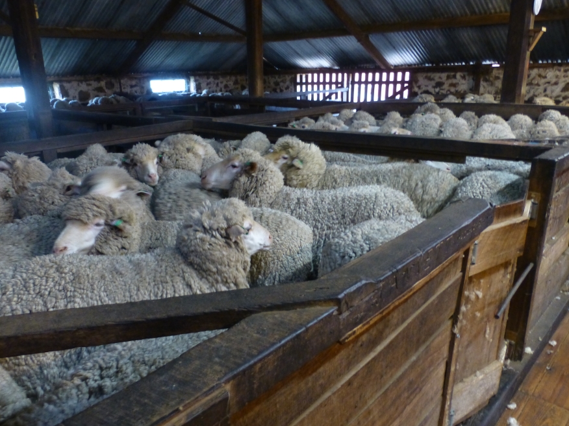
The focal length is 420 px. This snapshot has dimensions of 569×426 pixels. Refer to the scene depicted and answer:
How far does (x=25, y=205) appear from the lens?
91.2 inches

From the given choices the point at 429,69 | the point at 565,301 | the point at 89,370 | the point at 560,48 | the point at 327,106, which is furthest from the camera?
the point at 429,69

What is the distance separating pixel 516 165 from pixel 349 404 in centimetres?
246

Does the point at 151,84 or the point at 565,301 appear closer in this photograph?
the point at 565,301

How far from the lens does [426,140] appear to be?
2691mm

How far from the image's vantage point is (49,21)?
935cm

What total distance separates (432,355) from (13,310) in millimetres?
1457

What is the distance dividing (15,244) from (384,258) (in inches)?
67.4

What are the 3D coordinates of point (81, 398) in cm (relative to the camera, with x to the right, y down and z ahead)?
(-54, 49, 108)

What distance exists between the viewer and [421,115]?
503 cm

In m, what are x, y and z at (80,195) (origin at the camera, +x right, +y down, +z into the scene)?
(-1.09, -0.09, 2.21)

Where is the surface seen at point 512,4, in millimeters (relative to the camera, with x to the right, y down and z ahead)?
(2768, -2537, 5248)

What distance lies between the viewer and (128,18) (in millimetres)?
10750

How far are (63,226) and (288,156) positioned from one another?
1.52 metres

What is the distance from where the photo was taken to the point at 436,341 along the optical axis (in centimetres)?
141

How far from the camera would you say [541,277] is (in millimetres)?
2565

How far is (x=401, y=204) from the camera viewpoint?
2241 mm

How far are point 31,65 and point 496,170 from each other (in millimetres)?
5012

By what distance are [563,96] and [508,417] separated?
972 centimetres

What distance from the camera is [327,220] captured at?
7.56 ft

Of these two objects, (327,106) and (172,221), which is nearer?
(172,221)

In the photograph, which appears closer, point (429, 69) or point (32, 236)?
point (32, 236)

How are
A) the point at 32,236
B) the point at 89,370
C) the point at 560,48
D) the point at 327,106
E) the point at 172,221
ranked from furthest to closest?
the point at 560,48 > the point at 327,106 > the point at 172,221 > the point at 32,236 > the point at 89,370
